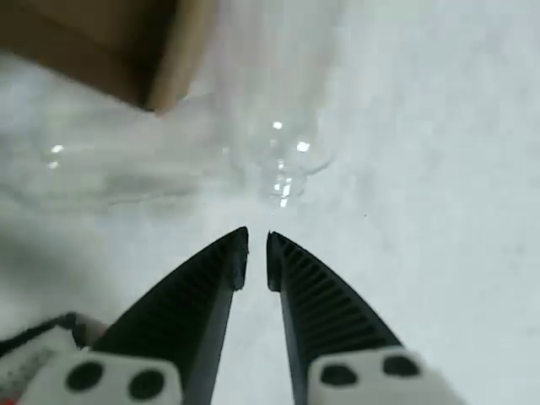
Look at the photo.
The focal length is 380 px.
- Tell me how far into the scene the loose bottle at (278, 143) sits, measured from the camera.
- About 17.7 centimetres.
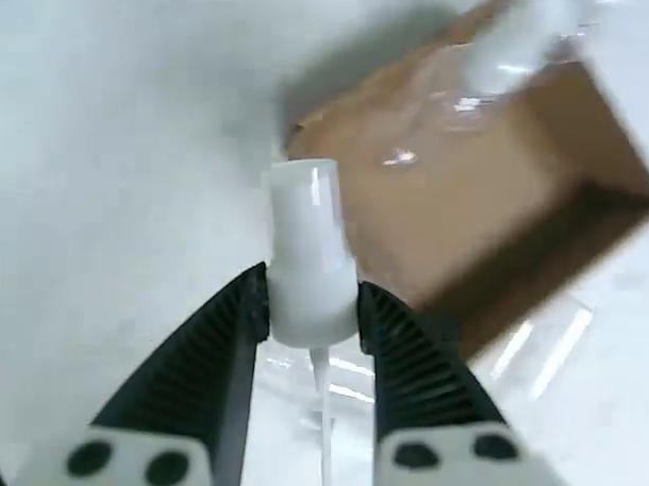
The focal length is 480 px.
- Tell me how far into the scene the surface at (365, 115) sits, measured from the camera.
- About 26.9 centimetres.
